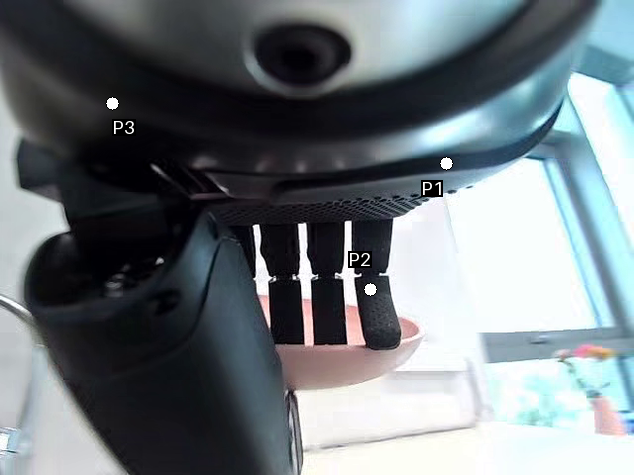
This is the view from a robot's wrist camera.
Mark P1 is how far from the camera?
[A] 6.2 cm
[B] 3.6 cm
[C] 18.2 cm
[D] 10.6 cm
A
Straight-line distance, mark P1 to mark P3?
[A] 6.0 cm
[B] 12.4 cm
A
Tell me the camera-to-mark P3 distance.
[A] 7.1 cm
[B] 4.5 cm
B
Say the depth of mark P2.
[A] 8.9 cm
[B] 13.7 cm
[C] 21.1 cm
B
